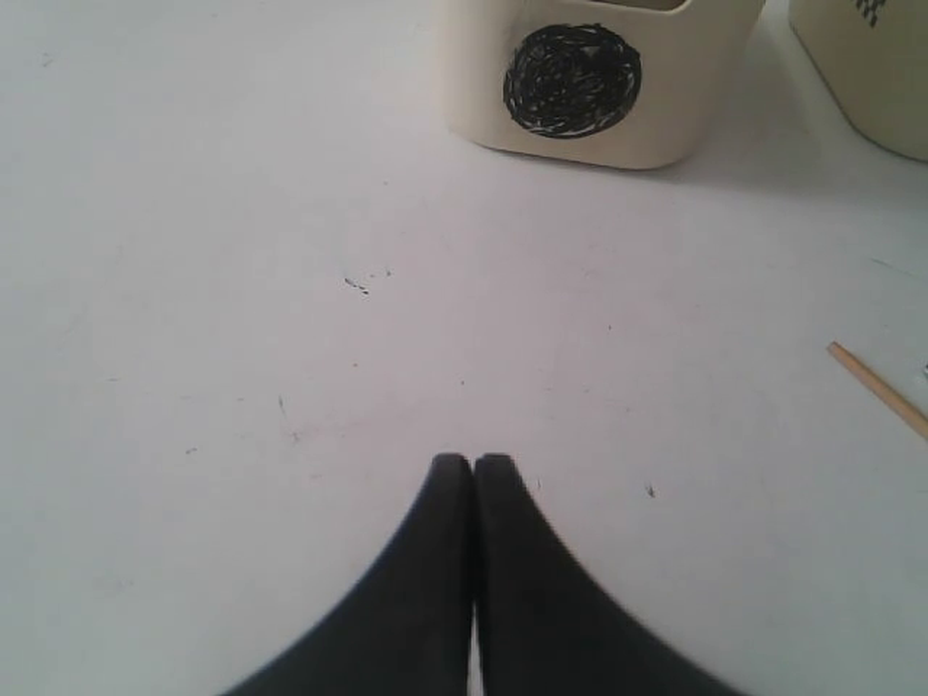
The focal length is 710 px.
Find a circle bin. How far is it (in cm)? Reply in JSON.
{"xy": [596, 81], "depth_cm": 26.8}
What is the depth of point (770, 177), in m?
0.321
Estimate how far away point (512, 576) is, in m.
0.079
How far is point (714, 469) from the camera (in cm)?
22.5
